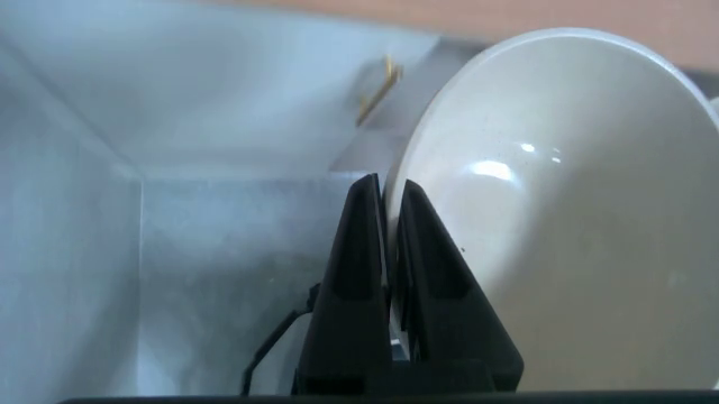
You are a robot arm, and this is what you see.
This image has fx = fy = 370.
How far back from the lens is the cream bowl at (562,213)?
0.171 meters.
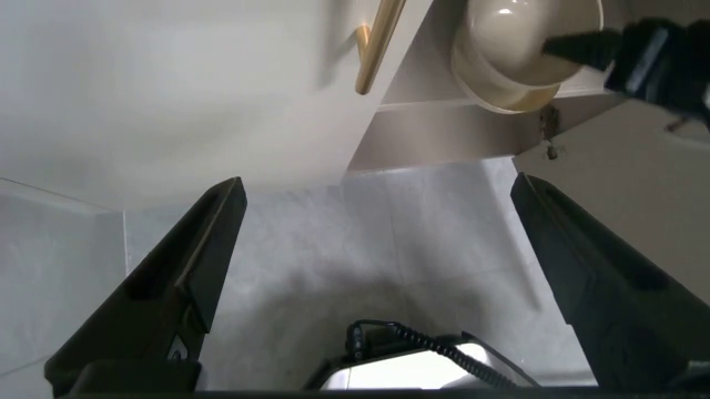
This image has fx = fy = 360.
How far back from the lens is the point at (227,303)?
0.737 meters.
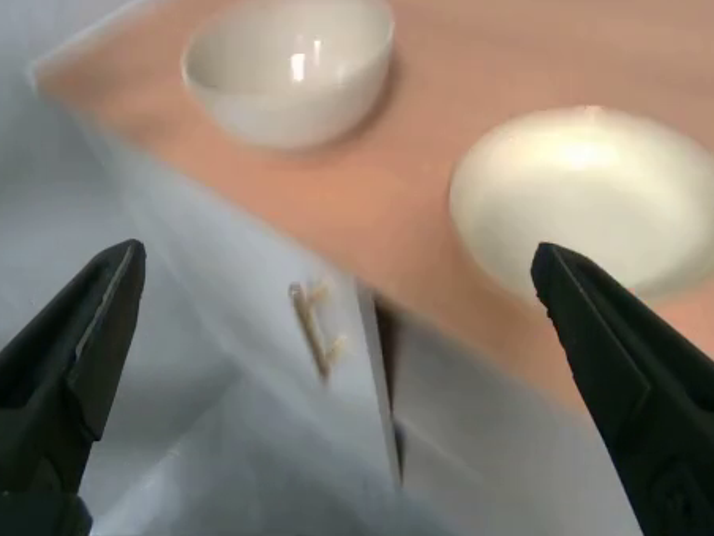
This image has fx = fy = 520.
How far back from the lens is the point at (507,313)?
0.289 meters.
